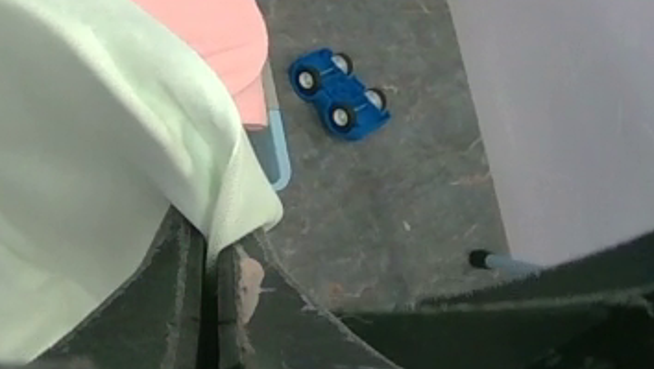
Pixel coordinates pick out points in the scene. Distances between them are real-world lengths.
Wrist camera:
Question: How far do you reckon the spot at pixel <451, 209> is from the spot at pixel <76, 39>?
Answer: 74.2 centimetres

Question: How far do you reckon the spot at pixel <387, 109> is from the spot at pixel <499, 32>?
Answer: 21.6 centimetres

Question: How far do you reckon the spot at pixel <401, 157> is from the spot at pixel <106, 264>?
Answer: 67.8 centimetres

Question: Estimate how far from the lens the spot at pixel <451, 209> is.
Answer: 84.7 centimetres

Question: please estimate depth for the spot at pixel <106, 264>
Answer: 15.8 centimetres

